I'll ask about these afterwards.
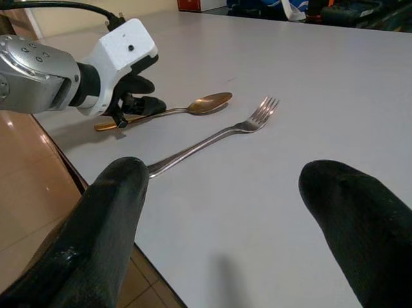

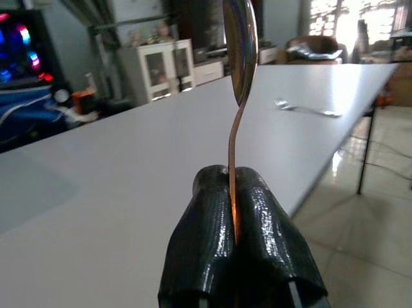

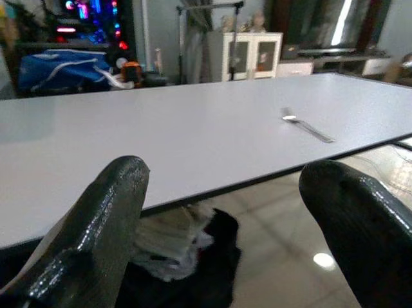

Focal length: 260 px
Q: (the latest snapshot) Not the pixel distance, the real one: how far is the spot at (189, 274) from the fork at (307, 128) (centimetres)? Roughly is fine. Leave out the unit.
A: 57
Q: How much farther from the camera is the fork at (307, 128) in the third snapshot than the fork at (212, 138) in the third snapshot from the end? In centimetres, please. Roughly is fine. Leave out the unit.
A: 28
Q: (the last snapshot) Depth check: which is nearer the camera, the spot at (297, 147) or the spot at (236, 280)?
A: spot at (297, 147)
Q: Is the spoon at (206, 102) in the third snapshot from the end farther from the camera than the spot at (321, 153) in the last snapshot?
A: No.
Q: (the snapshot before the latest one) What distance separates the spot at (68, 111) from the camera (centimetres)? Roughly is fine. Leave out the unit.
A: 84
